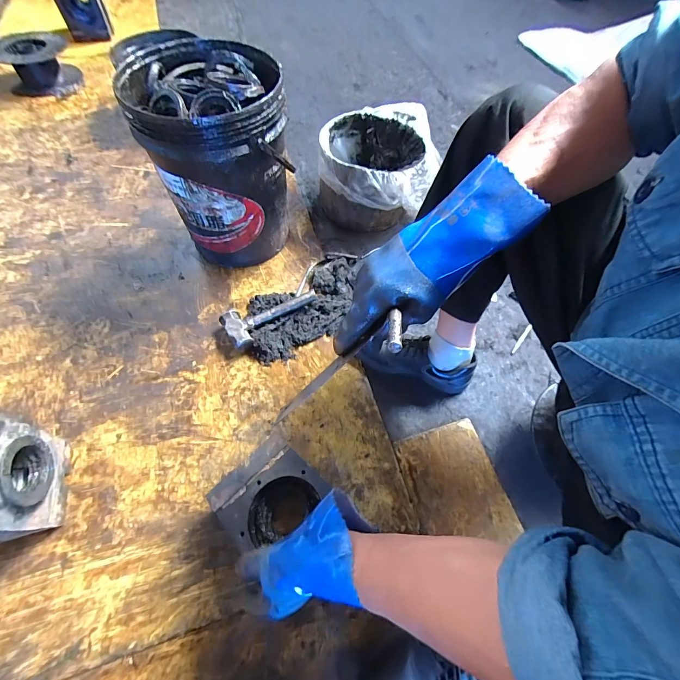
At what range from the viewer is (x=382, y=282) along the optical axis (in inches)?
12.41

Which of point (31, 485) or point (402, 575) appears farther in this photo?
point (31, 485)

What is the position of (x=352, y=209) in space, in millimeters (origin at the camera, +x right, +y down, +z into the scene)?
(35, -372, 927)

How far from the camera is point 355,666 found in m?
0.510

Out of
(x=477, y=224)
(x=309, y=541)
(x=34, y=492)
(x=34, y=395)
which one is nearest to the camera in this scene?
(x=477, y=224)

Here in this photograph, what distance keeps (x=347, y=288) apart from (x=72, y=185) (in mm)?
951

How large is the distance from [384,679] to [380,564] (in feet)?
1.036

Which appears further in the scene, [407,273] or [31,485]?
[31,485]

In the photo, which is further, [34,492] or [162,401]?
[162,401]

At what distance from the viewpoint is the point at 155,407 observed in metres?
0.683

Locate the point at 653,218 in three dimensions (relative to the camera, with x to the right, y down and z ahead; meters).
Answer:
(0.233, -0.091, 0.242)

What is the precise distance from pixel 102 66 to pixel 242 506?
7.036ft

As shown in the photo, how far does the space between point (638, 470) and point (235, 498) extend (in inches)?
20.71

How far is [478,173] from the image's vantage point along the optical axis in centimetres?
30.4

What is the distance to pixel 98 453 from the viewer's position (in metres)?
0.637

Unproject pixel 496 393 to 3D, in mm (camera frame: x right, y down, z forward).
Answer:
(358, 121, 743)

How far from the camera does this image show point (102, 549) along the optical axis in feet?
1.845

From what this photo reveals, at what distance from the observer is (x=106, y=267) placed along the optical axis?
33.88 inches

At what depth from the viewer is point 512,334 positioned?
2.711 feet

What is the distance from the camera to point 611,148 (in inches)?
12.91

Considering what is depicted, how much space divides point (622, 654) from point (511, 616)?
0.058 meters

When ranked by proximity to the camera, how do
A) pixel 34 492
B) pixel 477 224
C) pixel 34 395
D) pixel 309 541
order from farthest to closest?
1. pixel 34 395
2. pixel 34 492
3. pixel 309 541
4. pixel 477 224

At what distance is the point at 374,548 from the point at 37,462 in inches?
22.55
